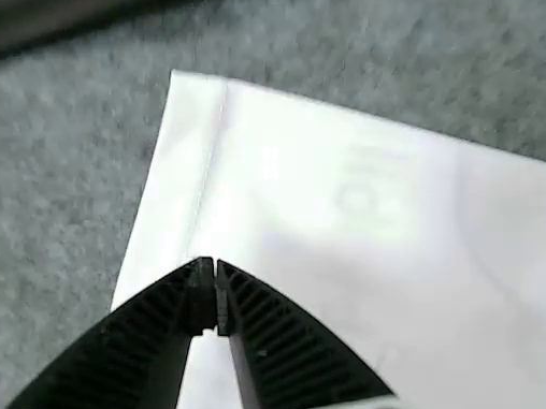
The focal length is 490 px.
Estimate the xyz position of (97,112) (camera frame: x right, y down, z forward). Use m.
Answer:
(-0.061, -0.032, 0.165)

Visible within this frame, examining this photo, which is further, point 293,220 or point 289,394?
point 293,220

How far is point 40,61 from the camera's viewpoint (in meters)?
0.17

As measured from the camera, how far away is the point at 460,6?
0.18 m

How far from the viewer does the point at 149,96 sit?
0.547ft

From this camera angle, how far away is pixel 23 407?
3.00 inches

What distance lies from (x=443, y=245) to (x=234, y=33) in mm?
101

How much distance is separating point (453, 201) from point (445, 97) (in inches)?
1.42

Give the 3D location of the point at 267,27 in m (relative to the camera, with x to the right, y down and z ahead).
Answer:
(-0.002, -0.063, 0.172)

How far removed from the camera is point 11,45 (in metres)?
0.16

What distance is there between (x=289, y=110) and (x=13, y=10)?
0.319 feet

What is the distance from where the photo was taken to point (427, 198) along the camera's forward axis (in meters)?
0.17

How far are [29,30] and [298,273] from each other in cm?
12.2

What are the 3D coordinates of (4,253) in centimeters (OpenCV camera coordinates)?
(-9.0, 1.7, 15.8)

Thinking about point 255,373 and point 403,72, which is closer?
point 255,373

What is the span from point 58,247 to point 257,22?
104 millimetres

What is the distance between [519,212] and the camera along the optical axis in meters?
0.17

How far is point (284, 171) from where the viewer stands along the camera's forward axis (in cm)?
16.6

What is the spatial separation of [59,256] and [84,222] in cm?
1.4

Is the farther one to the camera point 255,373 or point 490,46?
point 490,46

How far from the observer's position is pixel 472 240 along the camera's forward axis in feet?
0.55
